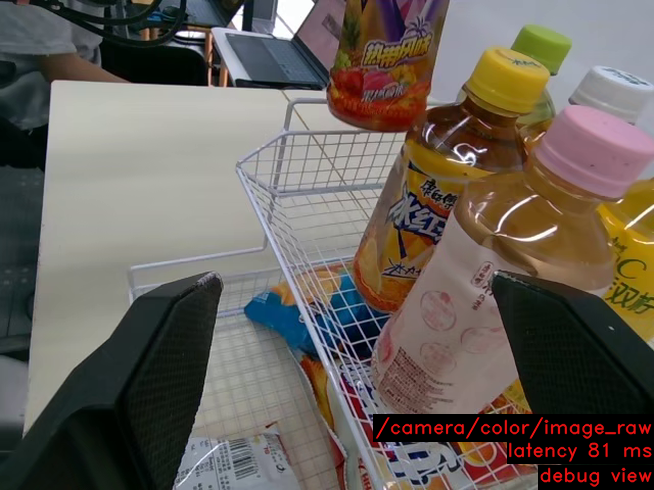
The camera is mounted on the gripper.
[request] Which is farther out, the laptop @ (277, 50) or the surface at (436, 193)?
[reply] the laptop @ (277, 50)
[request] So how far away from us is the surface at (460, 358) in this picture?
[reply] approx. 0.176 m
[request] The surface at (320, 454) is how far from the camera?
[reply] approx. 0.328 m
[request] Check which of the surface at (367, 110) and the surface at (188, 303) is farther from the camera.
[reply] the surface at (367, 110)
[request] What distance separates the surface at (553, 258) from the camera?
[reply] approx. 0.139 m
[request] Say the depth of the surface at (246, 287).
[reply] approx. 0.436 m
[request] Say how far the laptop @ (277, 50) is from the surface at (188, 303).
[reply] approx. 1.475 m
